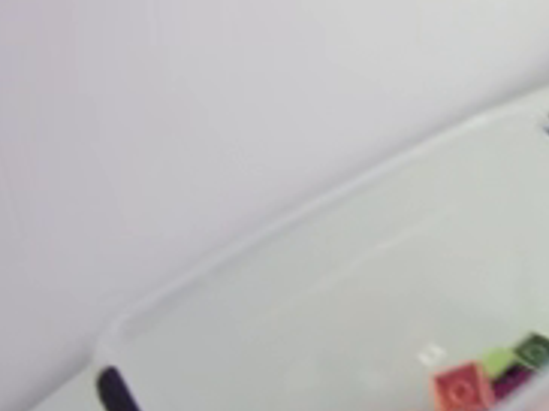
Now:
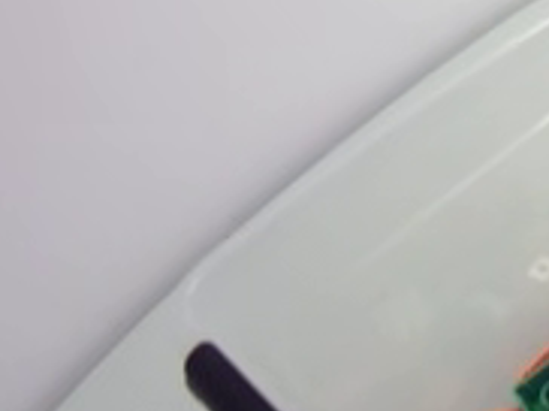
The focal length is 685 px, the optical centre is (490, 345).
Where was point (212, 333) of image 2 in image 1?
[118, 362]
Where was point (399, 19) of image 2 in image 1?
[360, 120]
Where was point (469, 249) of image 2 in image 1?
[340, 329]
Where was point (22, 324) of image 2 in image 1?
[0, 343]
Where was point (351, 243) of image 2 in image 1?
[240, 313]
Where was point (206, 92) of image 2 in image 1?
[180, 168]
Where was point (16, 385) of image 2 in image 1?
out of view
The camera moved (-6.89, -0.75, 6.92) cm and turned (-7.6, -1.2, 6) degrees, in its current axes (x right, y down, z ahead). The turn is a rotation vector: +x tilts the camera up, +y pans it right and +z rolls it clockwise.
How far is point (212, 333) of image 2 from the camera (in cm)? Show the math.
In image 1: (118, 362)
Lens distortion: too large to triangulate
Depth by eye ≈ 21.9 cm
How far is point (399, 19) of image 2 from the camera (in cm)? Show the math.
In image 1: (360, 120)
Lens distortion: too large to triangulate
Depth by eye ≈ 60.5 cm
